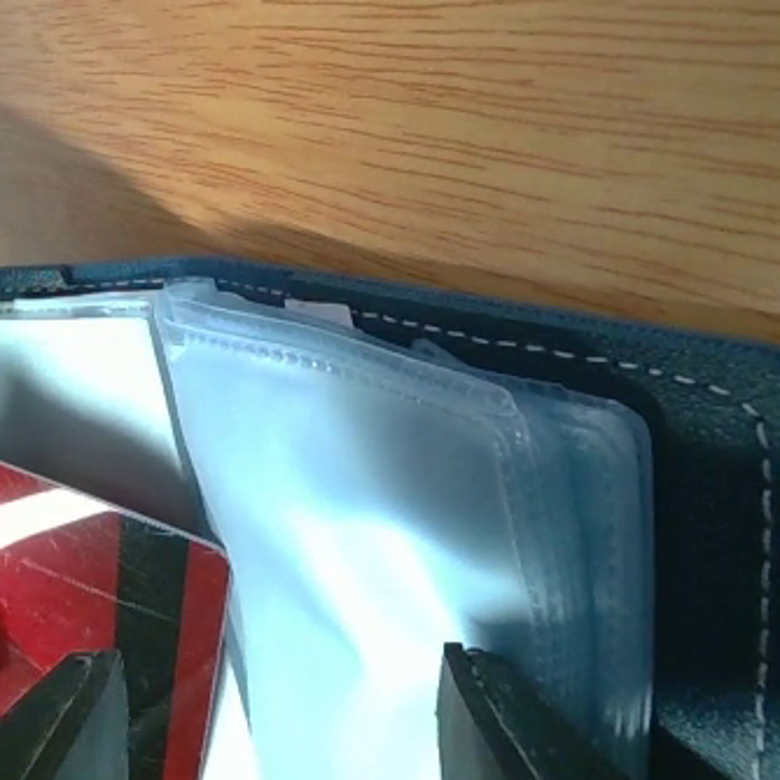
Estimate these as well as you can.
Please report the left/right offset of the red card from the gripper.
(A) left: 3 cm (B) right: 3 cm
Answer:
A
